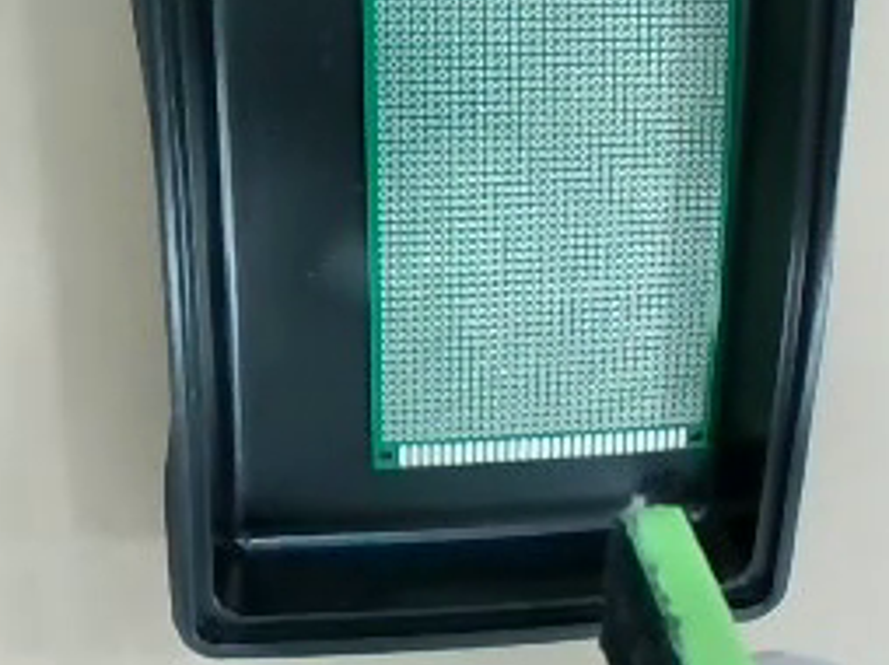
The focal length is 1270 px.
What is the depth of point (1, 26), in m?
0.25
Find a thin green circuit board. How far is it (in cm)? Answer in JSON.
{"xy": [554, 71], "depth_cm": 25.6}
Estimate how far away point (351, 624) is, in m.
0.27
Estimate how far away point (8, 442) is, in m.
0.28
